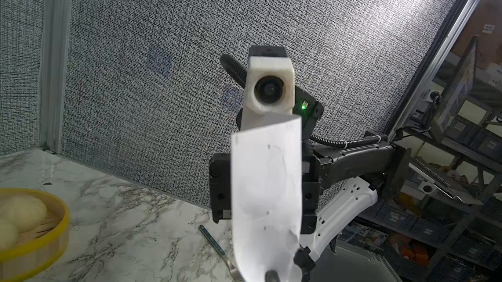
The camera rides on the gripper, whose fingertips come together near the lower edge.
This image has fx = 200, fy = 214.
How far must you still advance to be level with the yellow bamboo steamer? 6.1 in
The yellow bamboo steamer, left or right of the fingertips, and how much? left by 13.9 in
